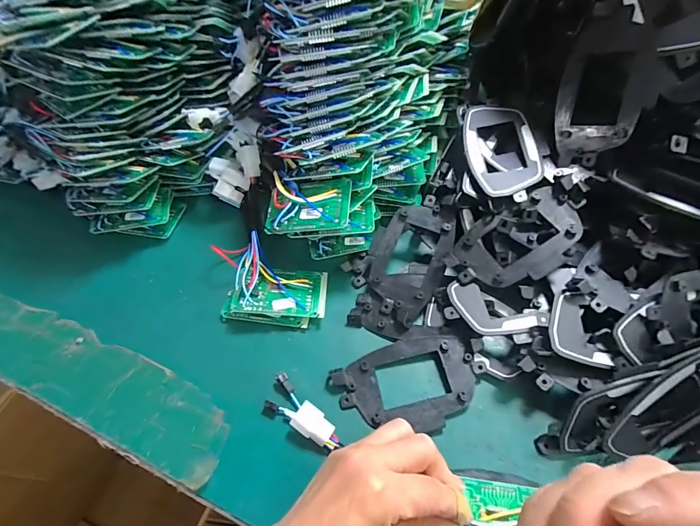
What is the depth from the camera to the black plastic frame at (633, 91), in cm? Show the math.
Edges: (630, 21), (558, 165)
True size across the line of sight ≈ 13.0 cm
Apparent size = √((630 − 558)² + (165 − 21)²) = 161 px
Focal length ≈ 370 px
Depth = focal length × true size ÷ apparent size = 370 × 13.0 ÷ 161 = 29.9 cm
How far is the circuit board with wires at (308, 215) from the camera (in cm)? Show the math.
Edges: (267, 212), (350, 202)
True size across the line of sight ≈ 7.2 cm
Apparent size = √((350 − 267)² + (212 − 202)²) = 84 px
Depth = focal length × true size ÷ apparent size = 370 × 7.2 ÷ 84 = 31.7 cm
